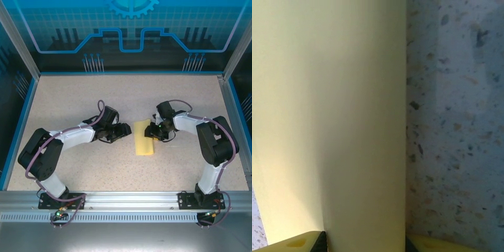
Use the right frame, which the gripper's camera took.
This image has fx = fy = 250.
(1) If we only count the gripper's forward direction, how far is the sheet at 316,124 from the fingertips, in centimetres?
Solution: 1.1 centimetres
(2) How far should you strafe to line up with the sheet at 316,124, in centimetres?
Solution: Left 1.7 centimetres
